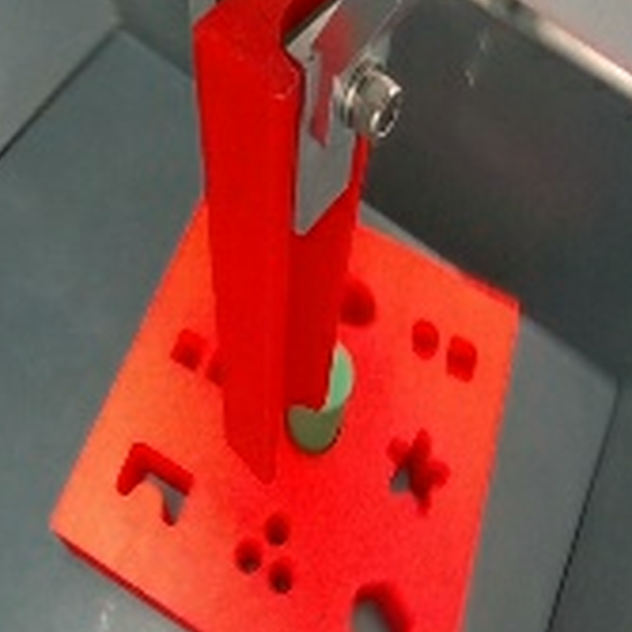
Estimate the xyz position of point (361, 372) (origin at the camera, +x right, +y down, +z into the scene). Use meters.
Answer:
(0.029, 0.027, 0.394)

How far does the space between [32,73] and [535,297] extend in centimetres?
44.5

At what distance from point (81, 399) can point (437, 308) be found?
0.257 meters

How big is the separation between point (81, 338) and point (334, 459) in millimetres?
204

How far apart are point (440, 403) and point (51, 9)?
42.0cm

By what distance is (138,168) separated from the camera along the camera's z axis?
1.616 ft

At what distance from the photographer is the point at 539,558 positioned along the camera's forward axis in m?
0.416

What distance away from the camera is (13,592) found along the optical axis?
36.5 cm

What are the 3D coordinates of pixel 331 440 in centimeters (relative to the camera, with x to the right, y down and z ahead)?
(0.8, 5.7, 36.6)

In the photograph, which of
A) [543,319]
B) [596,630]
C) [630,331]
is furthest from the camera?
[543,319]

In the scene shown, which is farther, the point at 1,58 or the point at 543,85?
the point at 1,58

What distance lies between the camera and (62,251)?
45.5 cm

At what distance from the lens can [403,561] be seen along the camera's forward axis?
0.354 metres

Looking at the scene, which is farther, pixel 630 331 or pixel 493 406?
pixel 630 331

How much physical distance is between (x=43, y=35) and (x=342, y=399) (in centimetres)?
38.1

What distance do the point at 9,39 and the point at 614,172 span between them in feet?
1.566

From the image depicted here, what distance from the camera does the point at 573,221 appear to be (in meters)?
0.428

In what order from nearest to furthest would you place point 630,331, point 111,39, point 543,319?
point 630,331
point 543,319
point 111,39

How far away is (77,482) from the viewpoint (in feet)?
1.134

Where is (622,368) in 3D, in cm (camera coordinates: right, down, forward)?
(22.5, 2.9, 46.4)

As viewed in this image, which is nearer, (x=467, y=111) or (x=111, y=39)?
(x=467, y=111)

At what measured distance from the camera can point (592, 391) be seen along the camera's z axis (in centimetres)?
46.7

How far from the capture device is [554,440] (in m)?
0.449
